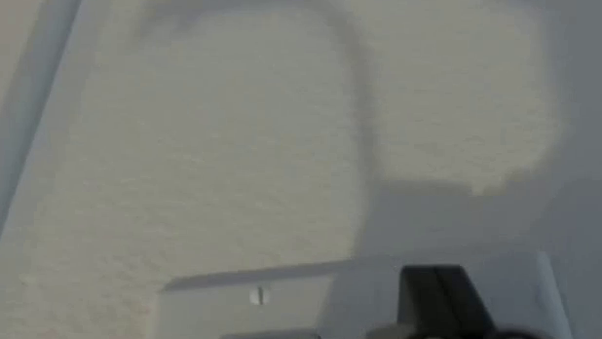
<question>Compared to the surface at (270, 149), how much farther from the lens is the surface at (229, 36)?</question>
<answer>~5.5 cm</answer>
